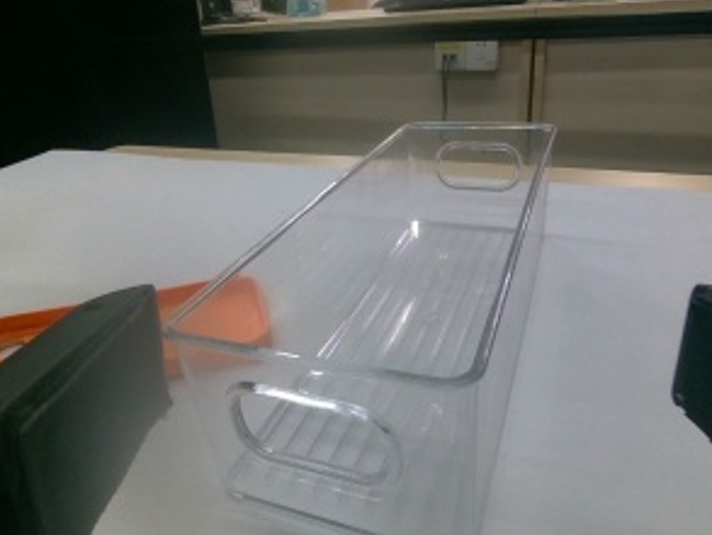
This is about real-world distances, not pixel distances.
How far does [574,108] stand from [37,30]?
1.48 metres

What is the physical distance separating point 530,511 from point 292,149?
1.71 m

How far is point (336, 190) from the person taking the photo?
0.851 ft

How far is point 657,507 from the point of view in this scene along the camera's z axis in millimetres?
174

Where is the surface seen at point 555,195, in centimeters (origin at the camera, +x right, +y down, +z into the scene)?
(15.9, -5.7, 41.5)

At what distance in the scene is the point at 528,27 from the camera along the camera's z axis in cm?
105.0

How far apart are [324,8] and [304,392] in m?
2.13

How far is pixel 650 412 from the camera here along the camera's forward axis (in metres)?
0.21

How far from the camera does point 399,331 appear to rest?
0.27 metres

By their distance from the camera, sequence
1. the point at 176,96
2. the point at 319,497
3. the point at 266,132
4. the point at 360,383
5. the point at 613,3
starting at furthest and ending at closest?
the point at 266,132 > the point at 176,96 > the point at 613,3 > the point at 319,497 > the point at 360,383

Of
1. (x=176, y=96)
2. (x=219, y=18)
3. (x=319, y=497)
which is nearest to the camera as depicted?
(x=319, y=497)

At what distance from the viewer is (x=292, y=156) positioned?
25.47 inches

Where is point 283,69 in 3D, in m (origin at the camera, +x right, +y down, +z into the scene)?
(-0.229, -0.627, 1.673)

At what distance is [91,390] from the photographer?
6.9 centimetres

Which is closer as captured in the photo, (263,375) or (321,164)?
(263,375)

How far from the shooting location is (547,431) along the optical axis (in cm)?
20.7

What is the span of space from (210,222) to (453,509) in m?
0.33

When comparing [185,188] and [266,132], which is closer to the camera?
[185,188]

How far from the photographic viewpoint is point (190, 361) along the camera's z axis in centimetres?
16.1

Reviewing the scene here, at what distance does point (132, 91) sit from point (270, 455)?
5.082ft

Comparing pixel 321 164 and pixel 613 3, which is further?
pixel 613 3

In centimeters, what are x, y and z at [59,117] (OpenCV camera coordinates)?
(-84.6, -42.8, 152.2)

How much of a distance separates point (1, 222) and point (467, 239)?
411 millimetres
